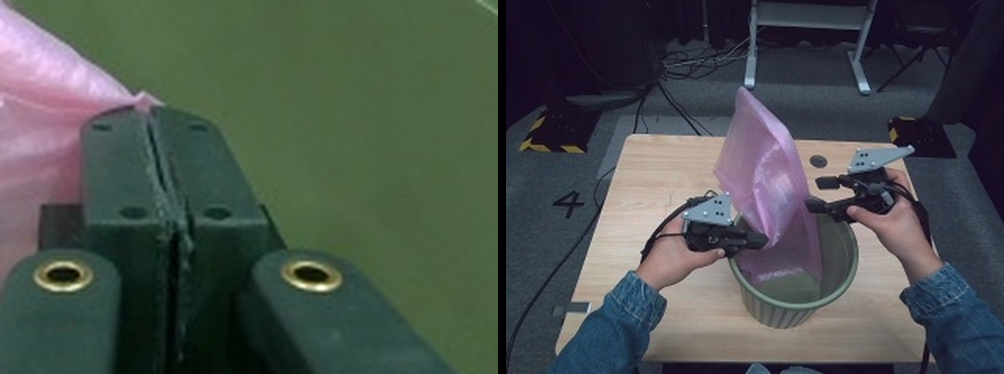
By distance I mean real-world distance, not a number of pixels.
The distance from the spot at (75, 289) to the spot at (250, 308) is 0.8 inches.
In the real scene, the spot at (266, 132) and the spot at (425, 241) are separated by 2.4 inches, point to point.
The estimated depth of the spot at (425, 241) from the camera is 8.8 inches.
Of the pair the spot at (266, 132) and the spot at (75, 289), the one farther out is the spot at (266, 132).
